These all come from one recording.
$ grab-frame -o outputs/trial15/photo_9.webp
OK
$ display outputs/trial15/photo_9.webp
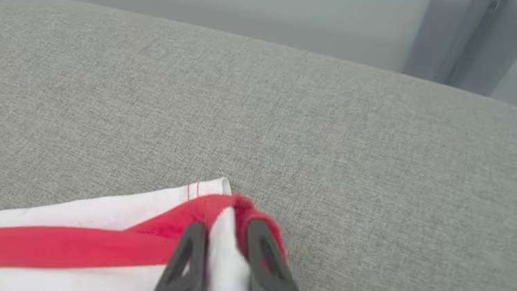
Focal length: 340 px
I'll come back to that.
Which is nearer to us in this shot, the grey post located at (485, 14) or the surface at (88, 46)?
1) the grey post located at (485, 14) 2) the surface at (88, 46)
2
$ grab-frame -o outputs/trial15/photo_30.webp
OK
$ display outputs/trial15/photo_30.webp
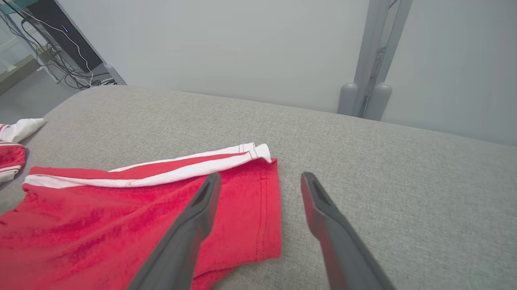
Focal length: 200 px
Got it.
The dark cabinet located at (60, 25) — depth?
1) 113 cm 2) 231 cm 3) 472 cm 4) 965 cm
1
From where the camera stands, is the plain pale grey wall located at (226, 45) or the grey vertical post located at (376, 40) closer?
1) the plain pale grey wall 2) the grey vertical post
2
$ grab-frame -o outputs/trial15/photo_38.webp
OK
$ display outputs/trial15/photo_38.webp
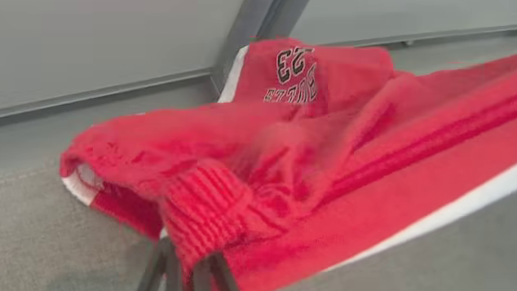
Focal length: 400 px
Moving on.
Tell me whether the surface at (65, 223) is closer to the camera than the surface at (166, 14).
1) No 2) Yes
2
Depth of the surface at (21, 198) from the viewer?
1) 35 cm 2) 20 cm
2
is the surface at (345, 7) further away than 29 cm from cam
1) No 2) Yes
2
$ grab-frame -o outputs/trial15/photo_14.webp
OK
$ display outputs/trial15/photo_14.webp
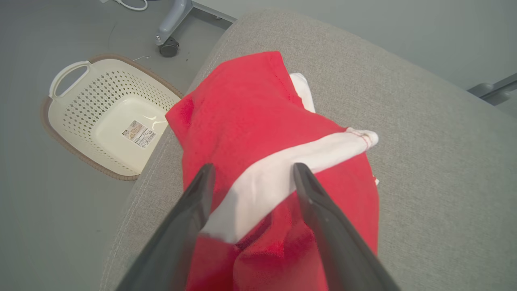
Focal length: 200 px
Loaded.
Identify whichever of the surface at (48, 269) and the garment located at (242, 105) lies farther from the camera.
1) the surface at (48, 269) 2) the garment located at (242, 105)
1
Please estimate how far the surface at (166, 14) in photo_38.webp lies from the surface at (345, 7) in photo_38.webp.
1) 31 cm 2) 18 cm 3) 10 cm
1
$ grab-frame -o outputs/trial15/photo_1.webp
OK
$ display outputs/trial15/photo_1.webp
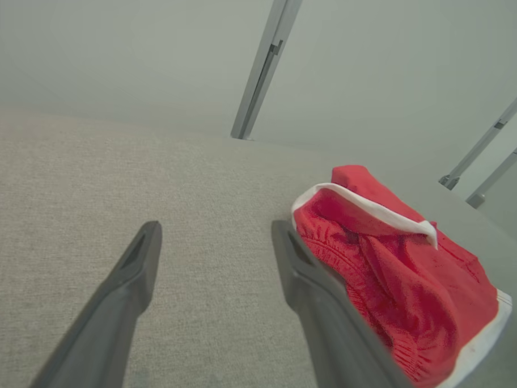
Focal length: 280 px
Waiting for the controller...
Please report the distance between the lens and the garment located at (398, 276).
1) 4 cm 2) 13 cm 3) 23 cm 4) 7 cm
3
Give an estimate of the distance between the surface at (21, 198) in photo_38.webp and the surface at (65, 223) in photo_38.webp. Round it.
3 cm.
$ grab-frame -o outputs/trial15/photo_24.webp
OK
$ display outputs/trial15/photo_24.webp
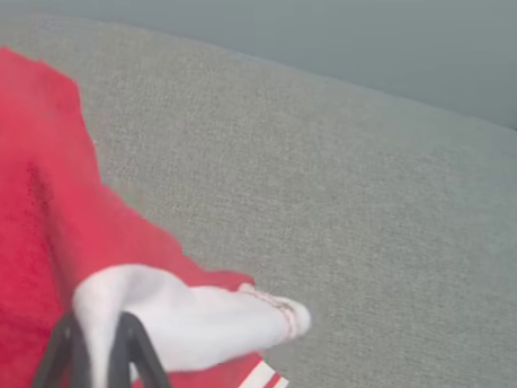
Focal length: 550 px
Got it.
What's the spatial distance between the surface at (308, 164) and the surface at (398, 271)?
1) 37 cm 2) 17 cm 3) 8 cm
3
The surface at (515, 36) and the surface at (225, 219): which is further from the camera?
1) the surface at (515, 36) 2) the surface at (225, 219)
1
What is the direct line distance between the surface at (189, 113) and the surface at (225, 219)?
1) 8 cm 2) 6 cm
1
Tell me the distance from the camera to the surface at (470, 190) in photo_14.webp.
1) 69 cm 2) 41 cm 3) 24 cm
3
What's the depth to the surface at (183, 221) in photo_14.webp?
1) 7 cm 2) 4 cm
1
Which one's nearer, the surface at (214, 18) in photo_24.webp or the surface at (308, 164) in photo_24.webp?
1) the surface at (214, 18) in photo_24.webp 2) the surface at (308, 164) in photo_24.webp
2
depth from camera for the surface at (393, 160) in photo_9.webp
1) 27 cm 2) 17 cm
2
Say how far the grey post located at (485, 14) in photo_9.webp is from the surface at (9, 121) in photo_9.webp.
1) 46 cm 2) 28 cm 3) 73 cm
1
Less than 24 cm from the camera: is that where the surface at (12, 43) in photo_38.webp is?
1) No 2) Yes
1
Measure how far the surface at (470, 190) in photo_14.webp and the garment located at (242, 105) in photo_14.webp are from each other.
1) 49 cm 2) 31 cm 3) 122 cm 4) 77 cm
2
